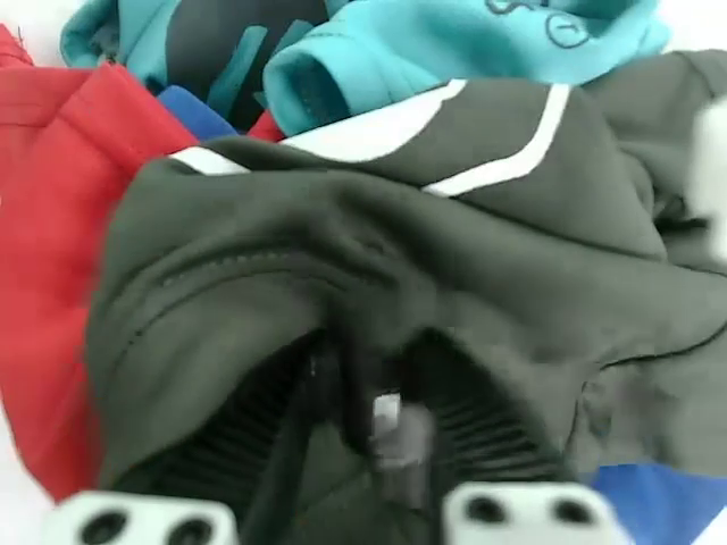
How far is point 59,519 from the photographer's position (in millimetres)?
70

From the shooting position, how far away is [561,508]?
75mm

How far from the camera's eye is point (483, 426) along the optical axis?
93mm

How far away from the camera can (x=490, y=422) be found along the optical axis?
9.3 cm

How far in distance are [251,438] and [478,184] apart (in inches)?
2.95

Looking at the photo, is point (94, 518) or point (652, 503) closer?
point (94, 518)

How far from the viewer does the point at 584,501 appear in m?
0.075

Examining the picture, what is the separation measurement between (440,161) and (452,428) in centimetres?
6.1

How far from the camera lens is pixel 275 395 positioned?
10.3 centimetres

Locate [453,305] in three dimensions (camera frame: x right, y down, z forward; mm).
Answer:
(22, 8, 126)

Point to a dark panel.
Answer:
(500, 127)

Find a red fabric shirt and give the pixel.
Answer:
(57, 227)

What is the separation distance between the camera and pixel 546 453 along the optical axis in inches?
3.38

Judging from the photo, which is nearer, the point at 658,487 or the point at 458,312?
the point at 458,312

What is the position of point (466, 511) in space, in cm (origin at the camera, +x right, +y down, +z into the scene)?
(1.5, 3.4, 7.4)

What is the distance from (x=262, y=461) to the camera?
0.288ft

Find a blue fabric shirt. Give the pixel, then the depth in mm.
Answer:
[648,500], 185 mm

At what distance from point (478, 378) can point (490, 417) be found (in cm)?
1.2

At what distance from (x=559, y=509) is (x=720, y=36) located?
17.7 cm

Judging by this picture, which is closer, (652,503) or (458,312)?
(458,312)
